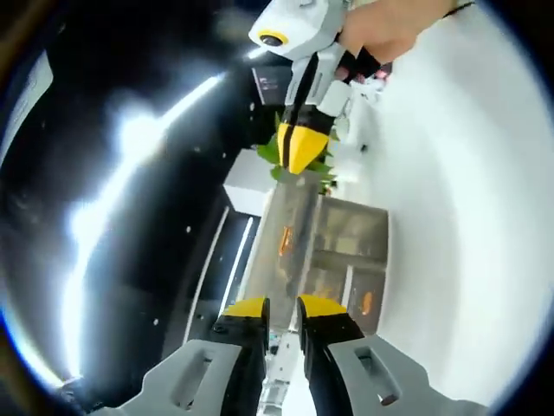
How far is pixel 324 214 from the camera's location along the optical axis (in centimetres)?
29.8

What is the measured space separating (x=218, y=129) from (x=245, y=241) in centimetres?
285.4

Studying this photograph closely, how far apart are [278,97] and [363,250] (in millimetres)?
1906

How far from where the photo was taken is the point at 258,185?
3275mm

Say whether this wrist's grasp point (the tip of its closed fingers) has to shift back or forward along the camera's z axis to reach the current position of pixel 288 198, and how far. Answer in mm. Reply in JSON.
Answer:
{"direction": "forward", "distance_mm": 117}

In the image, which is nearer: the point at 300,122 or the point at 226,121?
the point at 300,122

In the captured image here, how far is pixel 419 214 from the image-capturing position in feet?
0.664

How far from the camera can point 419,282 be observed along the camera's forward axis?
0.164m

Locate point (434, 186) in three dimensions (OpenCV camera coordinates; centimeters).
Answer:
(19.7, -3.1, 17.4)

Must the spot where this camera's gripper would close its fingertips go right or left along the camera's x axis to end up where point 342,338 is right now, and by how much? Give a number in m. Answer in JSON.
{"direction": "right", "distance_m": 0.027}

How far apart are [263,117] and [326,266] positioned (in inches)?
175.13

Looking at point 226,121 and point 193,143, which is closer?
point 193,143

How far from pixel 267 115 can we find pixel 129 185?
3.457 m

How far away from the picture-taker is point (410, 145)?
0.799 feet

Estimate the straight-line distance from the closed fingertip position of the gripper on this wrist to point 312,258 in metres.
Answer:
0.149

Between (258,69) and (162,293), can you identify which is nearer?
(258,69)

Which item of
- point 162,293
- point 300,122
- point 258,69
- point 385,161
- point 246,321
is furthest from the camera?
point 162,293

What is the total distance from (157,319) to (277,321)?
10.186 ft

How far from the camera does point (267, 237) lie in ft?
0.713

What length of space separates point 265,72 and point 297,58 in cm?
166.5

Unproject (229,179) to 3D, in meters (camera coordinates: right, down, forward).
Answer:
(-0.977, -0.593, 3.399)

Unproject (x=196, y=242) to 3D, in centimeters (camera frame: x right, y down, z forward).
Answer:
(-152.5, 56.9, 306.6)

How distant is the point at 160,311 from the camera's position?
83.32 inches

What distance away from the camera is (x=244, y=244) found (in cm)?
470.4

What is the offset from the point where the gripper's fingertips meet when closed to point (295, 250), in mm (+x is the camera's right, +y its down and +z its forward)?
(20, -3, 89)

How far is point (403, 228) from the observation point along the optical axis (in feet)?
0.785

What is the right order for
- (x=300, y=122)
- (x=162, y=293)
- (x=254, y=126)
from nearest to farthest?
1. (x=300, y=122)
2. (x=162, y=293)
3. (x=254, y=126)
